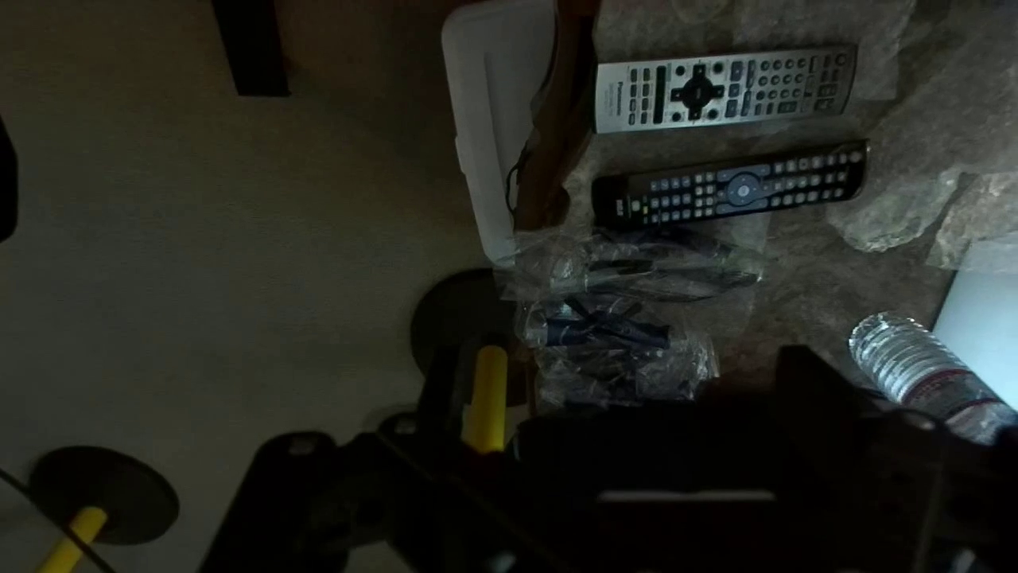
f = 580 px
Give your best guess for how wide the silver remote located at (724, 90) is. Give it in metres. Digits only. 0.049
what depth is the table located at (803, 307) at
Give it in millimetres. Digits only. 541
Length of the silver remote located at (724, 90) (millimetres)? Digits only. 194
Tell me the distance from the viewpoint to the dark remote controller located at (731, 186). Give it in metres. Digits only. 0.458
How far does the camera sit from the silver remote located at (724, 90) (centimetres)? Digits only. 42.2
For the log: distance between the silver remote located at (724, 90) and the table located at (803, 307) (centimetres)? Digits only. 23.1
